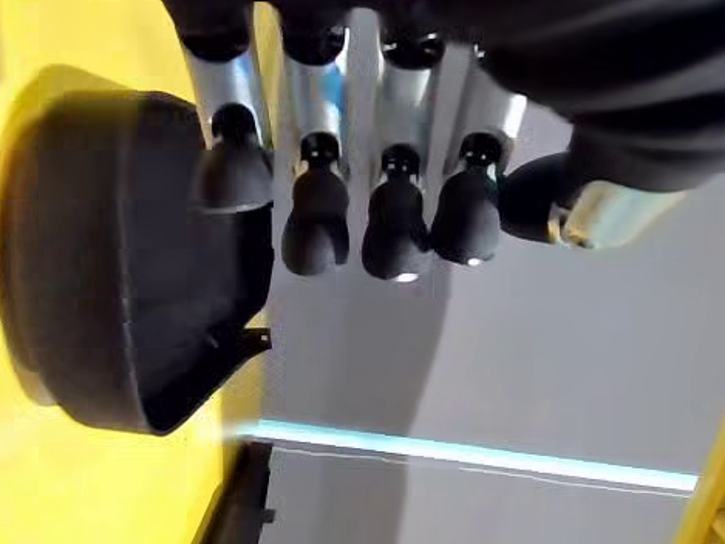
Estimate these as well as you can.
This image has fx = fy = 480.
The vector from the surface at x=419, y=118 to the surface at x=580, y=302 has a length of 86.2 centimeters.
The camera sees the surface at x=308, y=433 at a depth of 98.0 centimeters.
In camera coordinates, the surface at x=411, y=444 has a depth of 97.3 centimeters.
The straight-line distance between the surface at x=707, y=76 and the surface at x=11, y=402 is 21.4 centimeters.
Out of the surface at x=419, y=118 and the surface at x=580, y=302, closest to the camera is the surface at x=419, y=118.
As the crow flies, the surface at x=636, y=439 to the surface at x=411, y=444 is 43.3 centimeters.
Of the two, the surface at x=707, y=76 and the surface at x=11, y=402, the one nearest the camera is the surface at x=707, y=76.
In this image, the depth of the surface at x=636, y=439 is roughly 94.5 centimeters.
